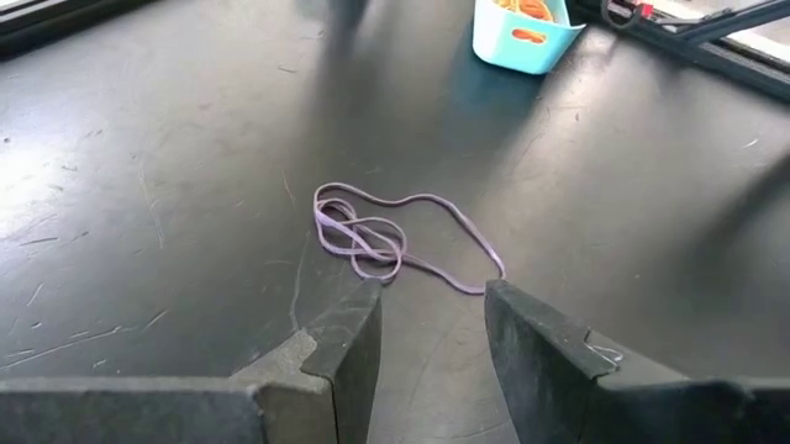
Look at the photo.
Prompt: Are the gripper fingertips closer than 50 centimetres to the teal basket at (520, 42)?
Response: yes

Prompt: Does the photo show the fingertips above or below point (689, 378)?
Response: above

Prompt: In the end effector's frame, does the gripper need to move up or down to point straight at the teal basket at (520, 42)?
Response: up

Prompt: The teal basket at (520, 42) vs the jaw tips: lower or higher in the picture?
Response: higher

